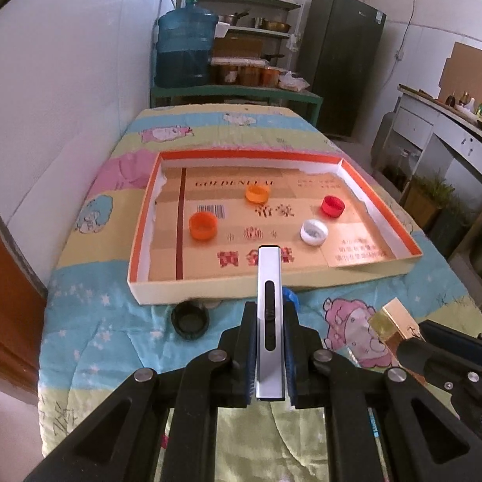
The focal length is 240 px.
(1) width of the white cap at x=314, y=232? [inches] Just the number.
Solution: 1.2
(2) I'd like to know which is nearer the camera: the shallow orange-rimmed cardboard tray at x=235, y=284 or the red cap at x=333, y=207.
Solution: shallow orange-rimmed cardboard tray
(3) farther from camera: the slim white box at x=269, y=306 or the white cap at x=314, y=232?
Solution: white cap
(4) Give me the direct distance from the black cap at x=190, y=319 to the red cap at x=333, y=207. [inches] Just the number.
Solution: 9.1
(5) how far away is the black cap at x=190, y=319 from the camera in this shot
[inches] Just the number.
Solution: 6.9
